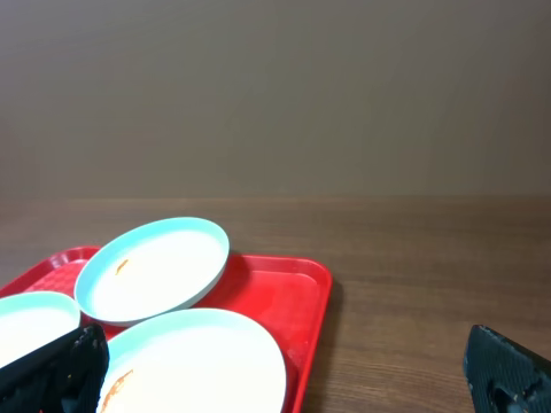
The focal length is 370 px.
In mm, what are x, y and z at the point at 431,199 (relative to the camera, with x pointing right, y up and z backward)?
(236, 11, -557)

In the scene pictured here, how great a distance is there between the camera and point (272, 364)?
0.971 ft

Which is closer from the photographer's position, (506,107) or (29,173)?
(506,107)

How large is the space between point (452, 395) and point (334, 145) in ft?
1.28

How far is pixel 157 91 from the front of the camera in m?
0.62

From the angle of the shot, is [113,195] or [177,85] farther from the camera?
[113,195]

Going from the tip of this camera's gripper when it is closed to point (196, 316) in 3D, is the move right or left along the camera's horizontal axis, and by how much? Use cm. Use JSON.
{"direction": "left", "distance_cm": 7.7}

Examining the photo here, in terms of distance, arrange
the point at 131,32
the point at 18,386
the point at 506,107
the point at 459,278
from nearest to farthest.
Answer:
1. the point at 18,386
2. the point at 459,278
3. the point at 506,107
4. the point at 131,32

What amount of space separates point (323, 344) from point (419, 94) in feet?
1.20

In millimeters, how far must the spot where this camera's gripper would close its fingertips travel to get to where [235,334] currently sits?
259

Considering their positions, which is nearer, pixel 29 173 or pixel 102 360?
pixel 102 360

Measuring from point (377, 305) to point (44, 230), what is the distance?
23.17 inches

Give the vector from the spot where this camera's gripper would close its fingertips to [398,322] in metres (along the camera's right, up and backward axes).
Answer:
(0.112, -0.073, -0.246)

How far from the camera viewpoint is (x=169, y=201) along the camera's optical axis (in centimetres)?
69.8

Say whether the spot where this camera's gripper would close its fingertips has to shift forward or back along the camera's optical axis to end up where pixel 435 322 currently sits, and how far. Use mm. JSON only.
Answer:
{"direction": "forward", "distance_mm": 239}

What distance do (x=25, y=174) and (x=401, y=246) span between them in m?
0.78

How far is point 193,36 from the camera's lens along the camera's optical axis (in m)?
0.56

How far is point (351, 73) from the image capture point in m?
0.52

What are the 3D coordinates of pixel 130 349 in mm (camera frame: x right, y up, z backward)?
(-132, -130, -342)

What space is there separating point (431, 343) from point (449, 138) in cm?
32.1

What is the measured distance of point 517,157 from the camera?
1.664ft

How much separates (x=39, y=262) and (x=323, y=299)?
1.414 ft

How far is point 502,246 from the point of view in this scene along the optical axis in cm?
42.2

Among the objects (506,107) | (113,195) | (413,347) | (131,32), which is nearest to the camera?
(413,347)

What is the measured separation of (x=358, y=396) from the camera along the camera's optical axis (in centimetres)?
27.9

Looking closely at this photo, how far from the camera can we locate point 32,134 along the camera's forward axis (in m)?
0.75

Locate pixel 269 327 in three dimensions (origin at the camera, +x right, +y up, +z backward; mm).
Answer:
(-6, -116, -357)
